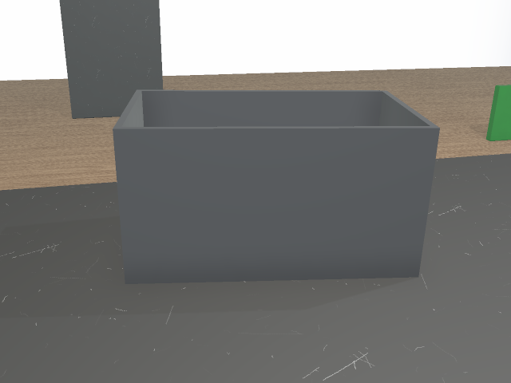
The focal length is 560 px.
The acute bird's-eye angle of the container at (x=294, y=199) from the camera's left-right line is 4°.
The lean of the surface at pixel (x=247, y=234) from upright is 0°.
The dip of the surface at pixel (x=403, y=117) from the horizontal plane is 90°.
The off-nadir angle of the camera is 68°.
